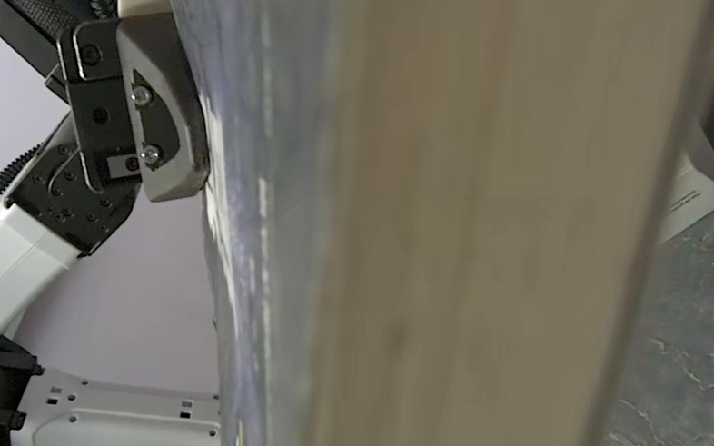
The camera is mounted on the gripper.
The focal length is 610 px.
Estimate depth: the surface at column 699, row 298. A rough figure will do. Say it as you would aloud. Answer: Thirty-nine centimetres.
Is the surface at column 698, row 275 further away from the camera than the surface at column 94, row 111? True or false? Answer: True.
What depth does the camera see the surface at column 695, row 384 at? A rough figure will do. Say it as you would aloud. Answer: Thirty-seven centimetres.
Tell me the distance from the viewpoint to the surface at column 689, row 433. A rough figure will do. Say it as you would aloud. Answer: Thirty-six centimetres.
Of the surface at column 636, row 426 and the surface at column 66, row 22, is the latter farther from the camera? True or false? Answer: False.
